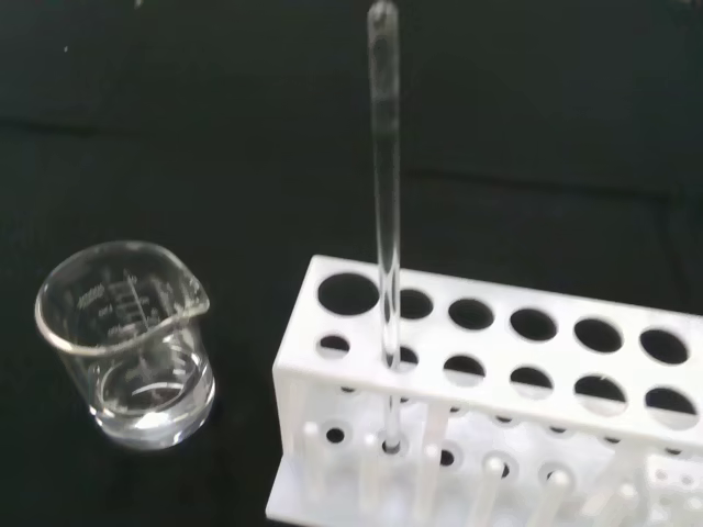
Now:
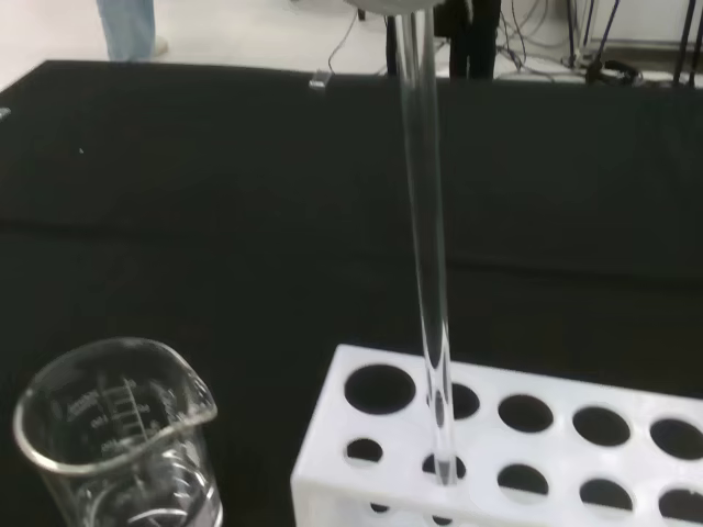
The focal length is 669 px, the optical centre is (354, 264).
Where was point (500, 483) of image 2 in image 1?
[445, 370]
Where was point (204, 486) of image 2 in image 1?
[199, 365]
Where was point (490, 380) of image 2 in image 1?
[443, 286]
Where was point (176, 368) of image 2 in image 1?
[173, 269]
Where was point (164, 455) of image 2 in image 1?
[164, 340]
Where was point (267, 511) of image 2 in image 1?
[253, 387]
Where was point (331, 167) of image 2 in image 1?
[317, 70]
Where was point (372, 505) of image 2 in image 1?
[342, 388]
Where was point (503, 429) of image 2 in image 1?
[451, 327]
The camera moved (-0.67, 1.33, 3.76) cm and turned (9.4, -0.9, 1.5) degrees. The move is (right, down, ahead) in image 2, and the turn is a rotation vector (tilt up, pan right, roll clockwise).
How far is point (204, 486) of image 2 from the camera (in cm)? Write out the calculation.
Match in image 1: (199, 365)
Lens distortion: small
Without the rotation = (199, 365) rotated by (-9.4, 0.9, -1.5) degrees = (208, 485)
Parallax in x = 208 - 204 = 4 px, too small to triangulate
Depth ~ 30.7 cm
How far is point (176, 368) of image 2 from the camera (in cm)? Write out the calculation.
Match in image 1: (173, 269)
Lens distortion: small
Without the rotation = (173, 269) rotated by (-9.4, 0.9, -1.5) degrees = (183, 384)
Parallax in y = 384 - 368 = 16 px
Pixels from centre = 384 - 264 = 120 px
Depth = (focal length * move down - pixels from centre * move ahead) / parallax = (669 * 1.33 - 120 * 3.76) / 16 = (889.77 - 451.2) / 16 = 438.57 / 16 = 27.4 cm
